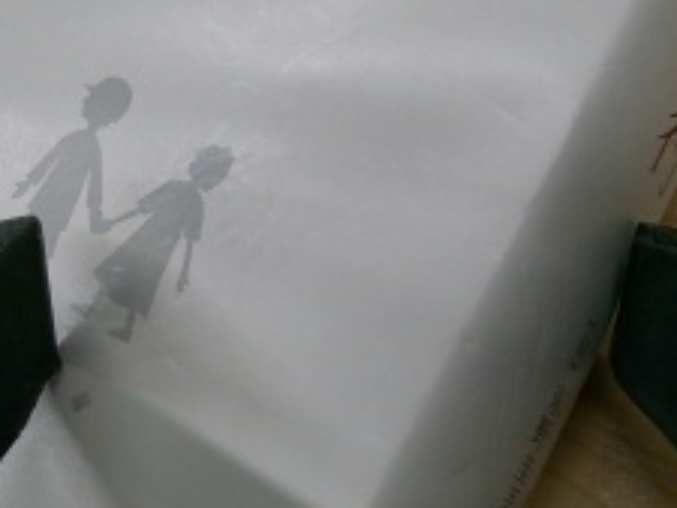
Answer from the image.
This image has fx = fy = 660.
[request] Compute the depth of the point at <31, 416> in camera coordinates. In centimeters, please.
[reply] 8.9 cm
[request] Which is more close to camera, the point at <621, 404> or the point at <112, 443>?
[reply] the point at <112, 443>
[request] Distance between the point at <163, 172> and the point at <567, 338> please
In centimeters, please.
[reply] 5.9 cm
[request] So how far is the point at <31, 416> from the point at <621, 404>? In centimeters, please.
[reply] 9.3 cm
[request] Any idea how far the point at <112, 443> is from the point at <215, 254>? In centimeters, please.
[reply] 2.8 cm
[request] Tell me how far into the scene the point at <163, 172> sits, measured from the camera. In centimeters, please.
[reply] 9.2 cm
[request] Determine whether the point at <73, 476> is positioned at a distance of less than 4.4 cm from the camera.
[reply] no
